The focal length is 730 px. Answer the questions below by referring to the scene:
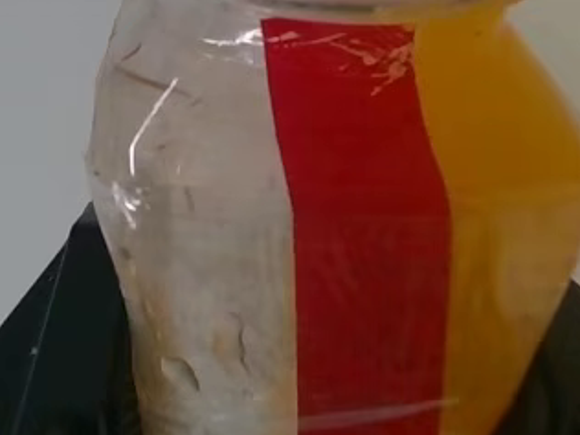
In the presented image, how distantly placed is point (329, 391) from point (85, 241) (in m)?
0.027

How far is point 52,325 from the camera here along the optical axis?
0.065 meters

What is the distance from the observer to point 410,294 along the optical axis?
2.47 inches

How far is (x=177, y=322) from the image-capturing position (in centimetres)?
6.2

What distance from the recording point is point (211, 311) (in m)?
0.061

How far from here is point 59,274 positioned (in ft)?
0.216

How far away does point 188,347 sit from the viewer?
0.064 meters

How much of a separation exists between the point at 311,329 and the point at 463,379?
16mm

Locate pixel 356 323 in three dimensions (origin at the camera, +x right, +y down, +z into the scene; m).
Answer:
(0.005, 0.009, 0.062)

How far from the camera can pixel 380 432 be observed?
0.072 meters

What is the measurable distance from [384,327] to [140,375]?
0.023m

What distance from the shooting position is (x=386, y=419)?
0.071 m

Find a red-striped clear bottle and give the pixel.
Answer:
(344, 245)

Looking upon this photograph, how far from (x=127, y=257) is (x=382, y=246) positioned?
0.021m

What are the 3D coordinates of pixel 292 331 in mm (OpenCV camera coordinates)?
(0, 9, 62)
